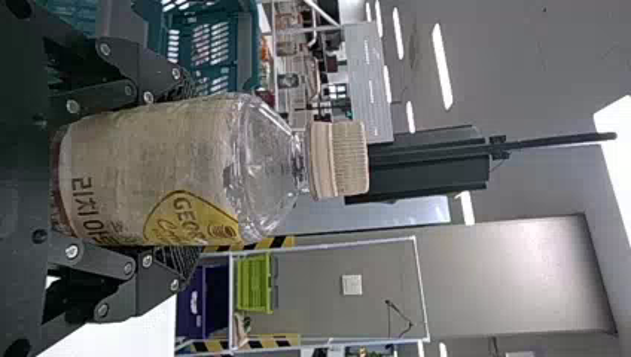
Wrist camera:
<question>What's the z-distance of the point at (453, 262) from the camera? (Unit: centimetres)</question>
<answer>211.0 centimetres</answer>
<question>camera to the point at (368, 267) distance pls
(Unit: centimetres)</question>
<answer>216.5 centimetres</answer>
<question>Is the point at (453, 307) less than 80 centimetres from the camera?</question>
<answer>No</answer>
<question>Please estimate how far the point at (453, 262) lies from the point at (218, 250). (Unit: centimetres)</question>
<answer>157.2 centimetres</answer>
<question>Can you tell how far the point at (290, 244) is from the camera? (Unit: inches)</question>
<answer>88.2 inches</answer>
